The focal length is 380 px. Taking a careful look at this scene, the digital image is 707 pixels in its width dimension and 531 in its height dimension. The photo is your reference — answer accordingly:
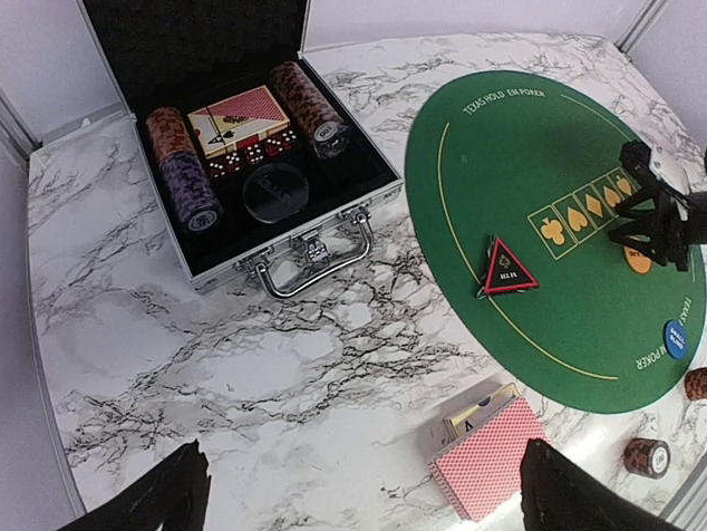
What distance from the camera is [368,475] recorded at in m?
0.264

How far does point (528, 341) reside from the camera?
1.049ft

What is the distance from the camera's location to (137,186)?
1.100ft

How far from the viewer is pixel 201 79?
33.7cm

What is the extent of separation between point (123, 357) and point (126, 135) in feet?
0.814

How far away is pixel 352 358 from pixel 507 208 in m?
0.227

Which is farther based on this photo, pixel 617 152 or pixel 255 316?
pixel 617 152

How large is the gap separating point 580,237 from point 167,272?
43.0 centimetres

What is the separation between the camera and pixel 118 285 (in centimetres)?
29.6

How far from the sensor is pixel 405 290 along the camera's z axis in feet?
1.074

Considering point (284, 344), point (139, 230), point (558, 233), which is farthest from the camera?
point (558, 233)

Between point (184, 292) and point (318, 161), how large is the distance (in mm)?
173

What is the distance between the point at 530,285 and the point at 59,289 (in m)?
0.454

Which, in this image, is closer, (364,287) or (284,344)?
(284,344)

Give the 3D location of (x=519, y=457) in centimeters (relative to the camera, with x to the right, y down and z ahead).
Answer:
(12.8, 14.9, 24.6)

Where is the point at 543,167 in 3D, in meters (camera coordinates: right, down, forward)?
(0.230, -0.119, 0.407)

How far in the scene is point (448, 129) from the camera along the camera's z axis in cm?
40.7

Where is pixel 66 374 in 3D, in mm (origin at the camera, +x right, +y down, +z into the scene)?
(-257, 95, 259)

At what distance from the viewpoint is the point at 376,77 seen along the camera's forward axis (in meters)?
0.432

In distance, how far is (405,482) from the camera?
26.4 centimetres

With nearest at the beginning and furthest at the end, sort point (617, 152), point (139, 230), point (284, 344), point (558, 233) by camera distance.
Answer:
point (284, 344) → point (139, 230) → point (558, 233) → point (617, 152)

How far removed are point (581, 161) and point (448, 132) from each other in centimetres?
19.5
